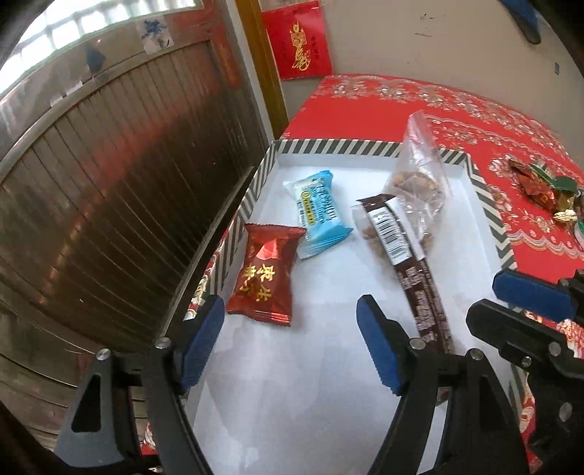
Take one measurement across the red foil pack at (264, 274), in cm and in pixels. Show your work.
Actual size ≈ 7.2 cm
Endpoints: (257, 320), (273, 225)
Apparent size = √((273 − 257)² + (320 − 225)²) = 96 px
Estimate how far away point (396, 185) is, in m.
0.152
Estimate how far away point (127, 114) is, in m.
0.244
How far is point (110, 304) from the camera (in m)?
0.264
